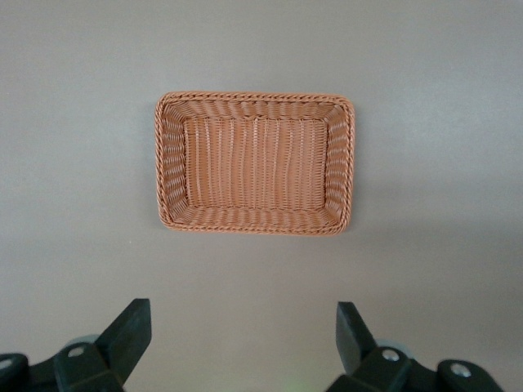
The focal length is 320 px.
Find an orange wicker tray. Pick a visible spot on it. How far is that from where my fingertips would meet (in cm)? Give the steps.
Where the fingertips would meet: pixel (244, 319), depth ~ 16.4 cm
Orange wicker tray: pixel (251, 162), depth ~ 60.8 cm
Ahead = object depth - fingertip depth = 60.8 - 16.4 = 44.4 cm
Right of the fingertips ~ -1.4 cm
Down from the fingertips ~ -13.2 cm
Distance = sqrt(ahead**2 + right**2 + down**2) = sqrt(44.4**2 + (-1.4)**2 + (-13.2)**2) = 46.3 cm
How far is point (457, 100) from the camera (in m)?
0.59
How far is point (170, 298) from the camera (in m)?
0.66
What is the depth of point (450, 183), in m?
0.61
